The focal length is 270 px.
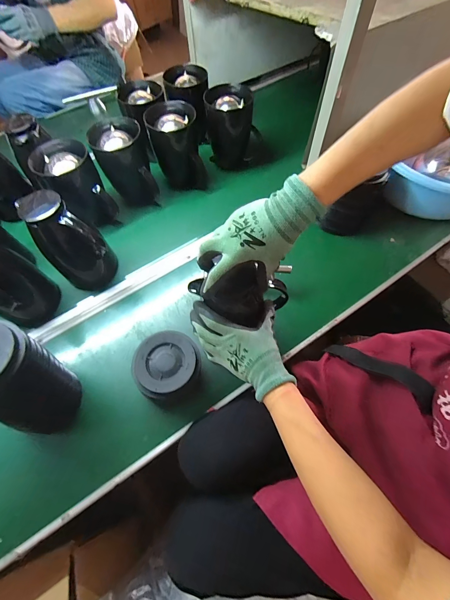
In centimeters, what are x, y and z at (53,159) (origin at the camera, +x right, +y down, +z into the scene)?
(-41.6, -34.0, 65.5)

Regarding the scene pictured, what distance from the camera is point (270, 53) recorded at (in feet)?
3.307

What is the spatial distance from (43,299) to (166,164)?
495mm

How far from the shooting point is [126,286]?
65.4cm

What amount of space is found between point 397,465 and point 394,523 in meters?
0.116

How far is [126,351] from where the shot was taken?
0.598 meters

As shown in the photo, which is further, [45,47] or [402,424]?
[45,47]

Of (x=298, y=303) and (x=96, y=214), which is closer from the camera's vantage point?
(x=298, y=303)

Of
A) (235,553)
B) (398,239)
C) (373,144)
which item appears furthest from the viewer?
(398,239)

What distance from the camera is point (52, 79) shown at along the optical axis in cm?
101.5

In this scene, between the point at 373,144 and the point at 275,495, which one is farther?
the point at 275,495

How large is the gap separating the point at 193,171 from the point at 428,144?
65.7 centimetres

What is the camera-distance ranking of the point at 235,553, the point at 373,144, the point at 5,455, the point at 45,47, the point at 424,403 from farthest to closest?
the point at 45,47, the point at 5,455, the point at 235,553, the point at 424,403, the point at 373,144

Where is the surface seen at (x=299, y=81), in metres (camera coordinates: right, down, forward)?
(0.308, -0.904, 1.118)

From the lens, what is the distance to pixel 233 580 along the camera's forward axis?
1.306ft

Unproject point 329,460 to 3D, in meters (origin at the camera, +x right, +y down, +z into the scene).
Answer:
(0.118, 0.181, 0.306)

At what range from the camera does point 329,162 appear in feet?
0.959

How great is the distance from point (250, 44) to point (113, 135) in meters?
0.653

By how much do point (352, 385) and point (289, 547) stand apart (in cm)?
25.3

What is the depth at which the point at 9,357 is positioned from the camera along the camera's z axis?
0.378m

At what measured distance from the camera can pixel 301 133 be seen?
121.6cm

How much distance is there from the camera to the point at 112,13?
3.132ft

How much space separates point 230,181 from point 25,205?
1.756 ft
